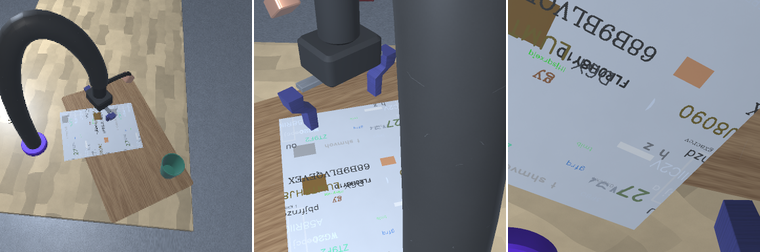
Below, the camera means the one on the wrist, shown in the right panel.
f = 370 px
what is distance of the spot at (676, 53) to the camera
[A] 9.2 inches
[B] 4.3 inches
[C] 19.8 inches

[A]

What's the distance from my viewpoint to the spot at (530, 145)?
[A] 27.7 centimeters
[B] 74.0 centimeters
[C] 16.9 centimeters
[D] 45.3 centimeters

[A]

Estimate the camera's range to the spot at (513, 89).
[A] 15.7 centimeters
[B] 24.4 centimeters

[B]

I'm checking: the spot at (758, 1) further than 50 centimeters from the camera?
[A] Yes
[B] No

[B]

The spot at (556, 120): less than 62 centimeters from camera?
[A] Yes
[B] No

[A]

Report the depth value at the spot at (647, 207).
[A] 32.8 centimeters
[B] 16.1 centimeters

[A]

